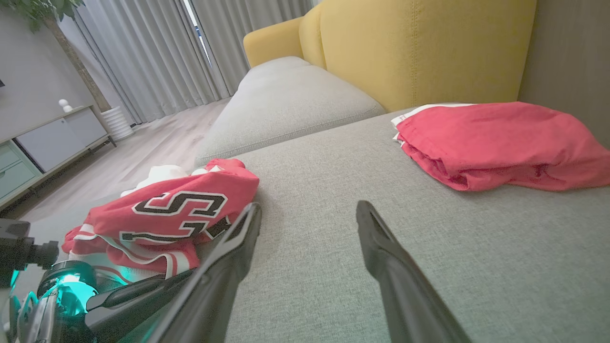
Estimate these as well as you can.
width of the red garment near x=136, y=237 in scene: 3.2 inches.
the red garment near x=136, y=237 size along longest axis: 6.3 inches.
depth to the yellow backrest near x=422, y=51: 19.5 inches.
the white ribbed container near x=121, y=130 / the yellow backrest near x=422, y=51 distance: 134.0 inches.
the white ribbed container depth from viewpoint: 109.8 inches.
